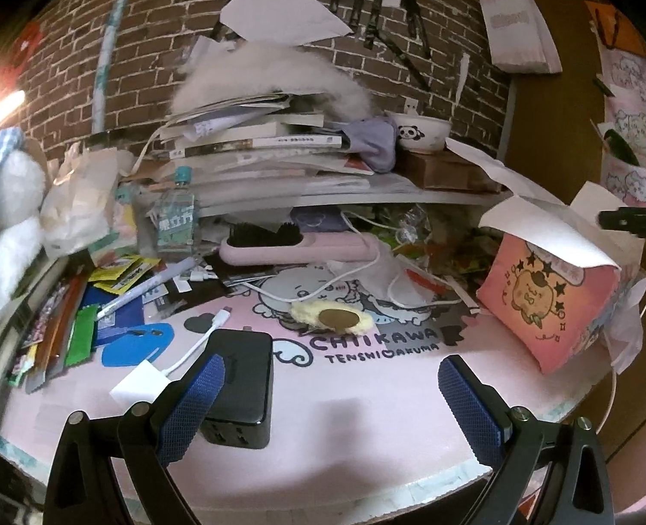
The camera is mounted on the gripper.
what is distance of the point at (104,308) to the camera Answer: 186 millimetres
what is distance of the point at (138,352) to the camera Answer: 166 millimetres
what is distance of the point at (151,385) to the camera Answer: 137 millimetres
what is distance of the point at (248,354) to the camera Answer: 144 millimetres
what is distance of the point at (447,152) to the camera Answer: 383 millimetres
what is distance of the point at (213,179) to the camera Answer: 310 millimetres
